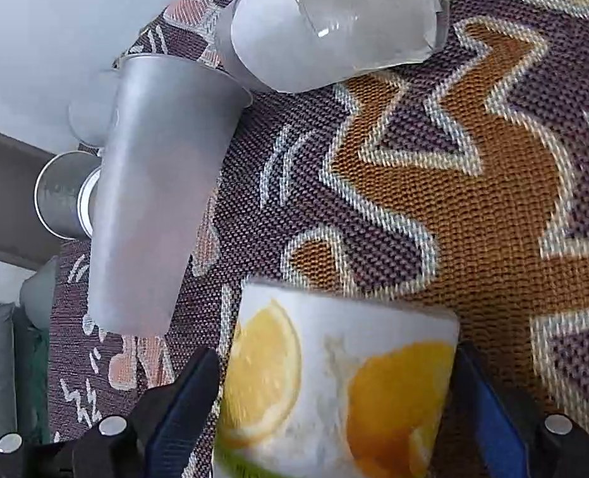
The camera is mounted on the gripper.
Depth comparison of pixel <14, 107> and pixel <290, 187>: the farther is pixel <14, 107>.
Pixel <396, 59> is farther from the camera than pixel <516, 61> by 2.9 cm.
The camera is separated from pixel <527, 365> by 9.7 cm.
Out of pixel <502, 394> and pixel <317, 166>, the one further from the camera is pixel <317, 166>.
